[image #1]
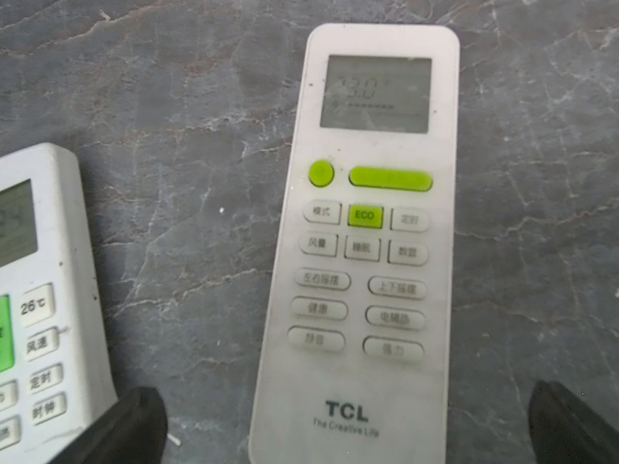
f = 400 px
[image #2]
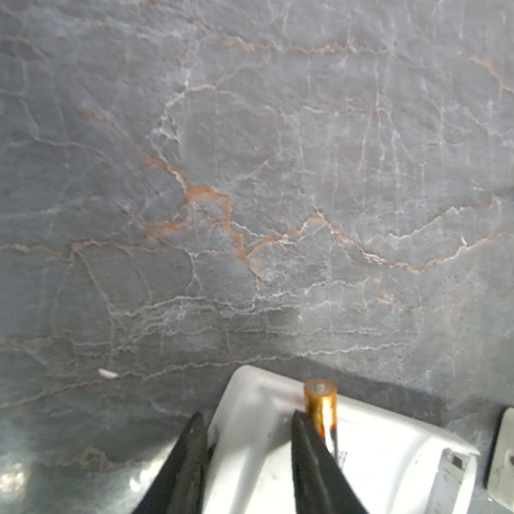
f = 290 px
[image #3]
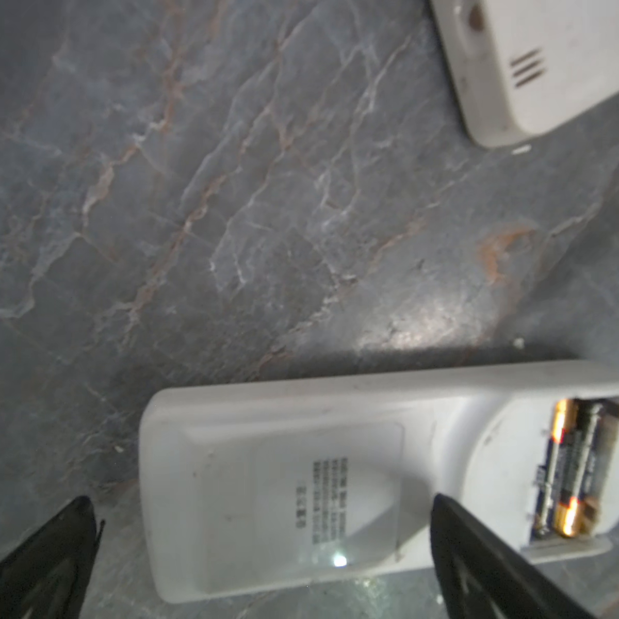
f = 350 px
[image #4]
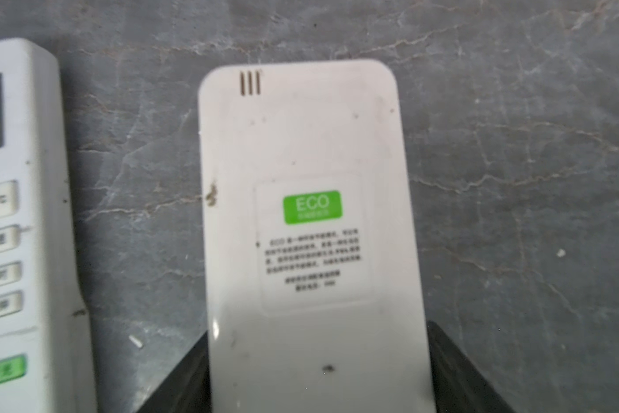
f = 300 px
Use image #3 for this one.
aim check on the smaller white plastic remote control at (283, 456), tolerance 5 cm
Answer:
yes
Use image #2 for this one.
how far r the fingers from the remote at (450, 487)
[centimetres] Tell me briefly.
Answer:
Around 11.8 cm, I'd say.
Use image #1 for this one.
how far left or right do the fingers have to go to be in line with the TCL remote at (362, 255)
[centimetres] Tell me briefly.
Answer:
My estimate is 0.7 cm to the right.
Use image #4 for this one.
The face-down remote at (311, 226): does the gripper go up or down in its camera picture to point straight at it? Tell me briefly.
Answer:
Up, in its own frame.
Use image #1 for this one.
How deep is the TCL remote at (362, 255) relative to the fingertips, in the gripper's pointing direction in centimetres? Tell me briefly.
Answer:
3.7 cm along the approach axis.
